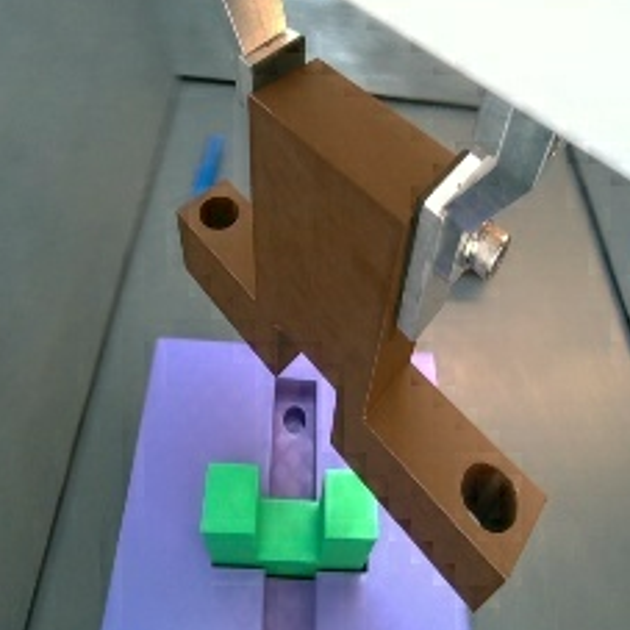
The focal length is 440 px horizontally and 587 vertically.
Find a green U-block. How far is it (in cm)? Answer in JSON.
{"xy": [240, 528], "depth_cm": 24.3}
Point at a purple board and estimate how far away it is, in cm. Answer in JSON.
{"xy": [167, 611], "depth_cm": 27.0}
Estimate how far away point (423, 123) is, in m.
0.595
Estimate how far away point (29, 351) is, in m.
0.347
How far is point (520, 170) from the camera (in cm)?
9.6
